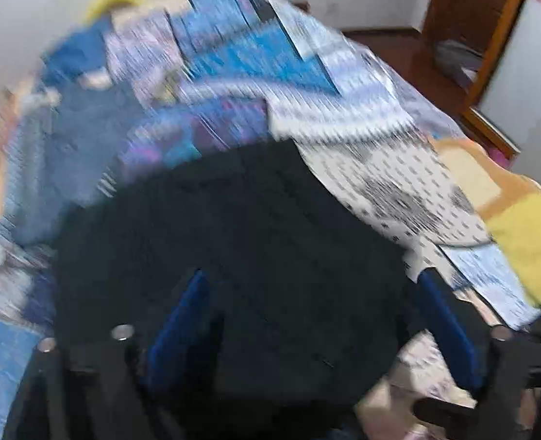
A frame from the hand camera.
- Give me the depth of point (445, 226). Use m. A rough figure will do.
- 0.29m
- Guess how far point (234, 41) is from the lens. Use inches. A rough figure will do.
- 22in
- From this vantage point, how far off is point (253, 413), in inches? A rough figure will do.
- 6in
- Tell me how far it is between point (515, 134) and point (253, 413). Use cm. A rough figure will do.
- 150cm
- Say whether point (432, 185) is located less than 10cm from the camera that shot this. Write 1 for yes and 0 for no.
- 0
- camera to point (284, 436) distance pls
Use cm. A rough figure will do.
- 13cm
